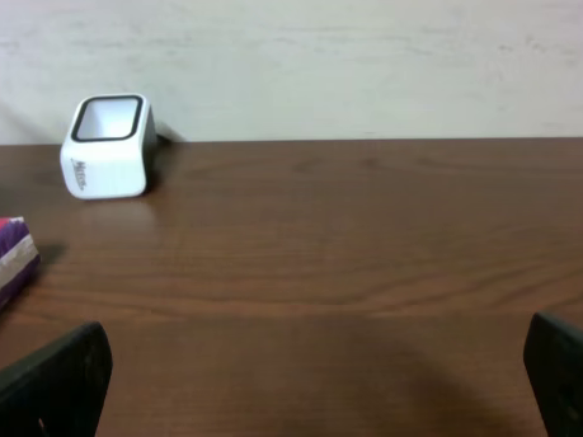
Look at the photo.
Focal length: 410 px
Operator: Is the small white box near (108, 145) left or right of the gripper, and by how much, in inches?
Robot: 8.8 inches to the left.
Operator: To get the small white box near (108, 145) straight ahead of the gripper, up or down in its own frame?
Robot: Down.
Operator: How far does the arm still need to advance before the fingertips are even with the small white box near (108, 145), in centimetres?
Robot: 36.2 centimetres.
